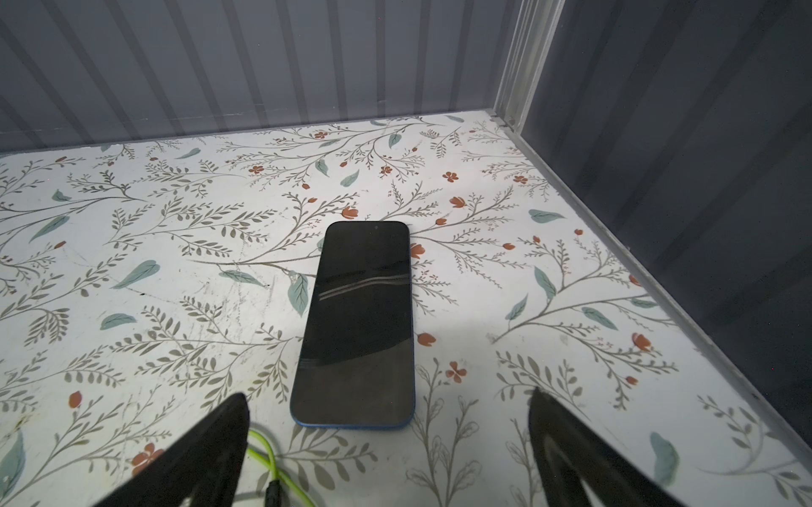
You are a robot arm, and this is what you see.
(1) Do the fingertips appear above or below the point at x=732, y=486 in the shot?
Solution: Above.
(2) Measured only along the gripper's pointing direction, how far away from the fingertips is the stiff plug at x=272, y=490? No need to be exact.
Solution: 1 cm.
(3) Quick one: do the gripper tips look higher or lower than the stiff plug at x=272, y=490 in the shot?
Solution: Higher.
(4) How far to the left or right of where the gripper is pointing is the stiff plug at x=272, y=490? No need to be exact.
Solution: Left by 6 cm.
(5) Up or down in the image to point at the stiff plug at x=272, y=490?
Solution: Down.
